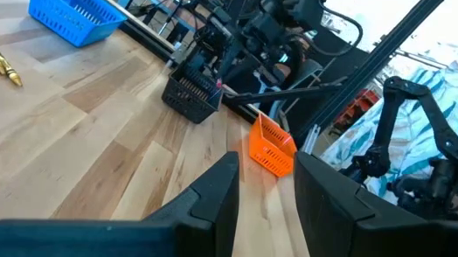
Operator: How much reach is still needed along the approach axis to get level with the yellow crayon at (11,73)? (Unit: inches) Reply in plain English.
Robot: The along-axis distance from the fingertips to the yellow crayon at (11,73) works out to 8.8in.
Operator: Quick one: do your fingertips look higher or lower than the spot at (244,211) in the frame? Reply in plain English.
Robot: In the frame, the fingertips appear higher than the spot at (244,211).
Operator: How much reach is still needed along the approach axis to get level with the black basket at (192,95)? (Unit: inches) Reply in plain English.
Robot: The along-axis distance from the fingertips to the black basket at (192,95) works out to 16.2in.
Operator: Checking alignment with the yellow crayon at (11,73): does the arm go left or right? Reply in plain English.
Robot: Relative to the gripper, the yellow crayon at (11,73) is on the left.
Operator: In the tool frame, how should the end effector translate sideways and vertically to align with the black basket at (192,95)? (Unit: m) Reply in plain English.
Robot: In gripper coordinates, pointing the fingers straight at the black basket at (192,95) calls for a shift of 0.108m to the left and 0.088m down.
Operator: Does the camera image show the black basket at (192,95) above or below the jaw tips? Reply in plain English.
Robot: In the camera image, the black basket at (192,95) is above the jaw tips.
